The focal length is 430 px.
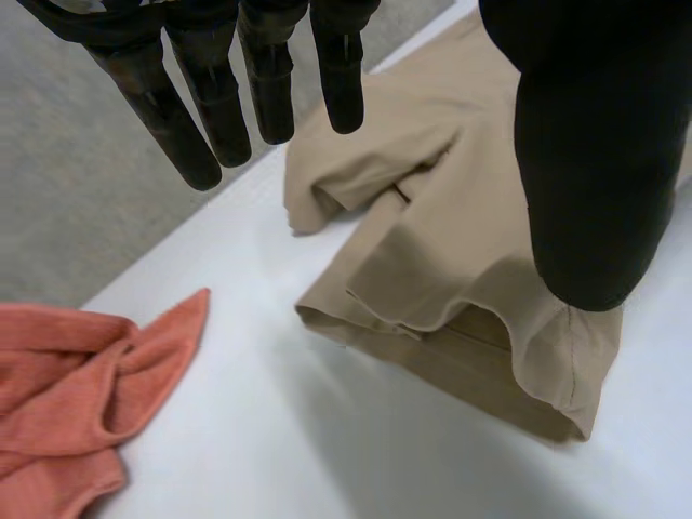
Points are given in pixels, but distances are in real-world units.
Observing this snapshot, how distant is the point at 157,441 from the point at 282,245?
0.19 metres

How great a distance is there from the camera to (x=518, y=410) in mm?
181

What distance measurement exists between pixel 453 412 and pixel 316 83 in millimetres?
597

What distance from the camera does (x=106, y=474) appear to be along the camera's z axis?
28.3 cm

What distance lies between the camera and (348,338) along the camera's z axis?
0.26 m

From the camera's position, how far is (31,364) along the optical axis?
348mm

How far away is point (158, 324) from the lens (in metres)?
0.39

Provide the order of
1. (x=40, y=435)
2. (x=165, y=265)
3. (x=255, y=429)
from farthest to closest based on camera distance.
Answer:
(x=165, y=265)
(x=40, y=435)
(x=255, y=429)

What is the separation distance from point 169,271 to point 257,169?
20.9 centimetres

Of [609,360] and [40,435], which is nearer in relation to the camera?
[609,360]

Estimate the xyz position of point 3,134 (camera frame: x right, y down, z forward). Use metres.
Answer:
(-0.415, -0.156, 0.509)

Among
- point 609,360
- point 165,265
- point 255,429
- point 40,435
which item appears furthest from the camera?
point 165,265

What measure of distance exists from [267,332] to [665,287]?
0.795ft

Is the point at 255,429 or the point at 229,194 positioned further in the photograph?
the point at 229,194

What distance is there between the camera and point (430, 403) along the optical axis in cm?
20.5

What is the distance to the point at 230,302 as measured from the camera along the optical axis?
37.7cm

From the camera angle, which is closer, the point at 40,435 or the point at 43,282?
the point at 40,435

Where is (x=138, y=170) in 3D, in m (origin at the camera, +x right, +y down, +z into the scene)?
(-0.291, -0.130, 0.590)

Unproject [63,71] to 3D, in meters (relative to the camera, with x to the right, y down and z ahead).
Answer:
(-0.348, -0.235, 0.515)

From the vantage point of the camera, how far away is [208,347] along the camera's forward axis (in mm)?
345

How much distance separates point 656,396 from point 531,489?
5.9 cm

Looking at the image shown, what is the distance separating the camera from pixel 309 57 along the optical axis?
650 millimetres

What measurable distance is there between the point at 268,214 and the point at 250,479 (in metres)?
0.30
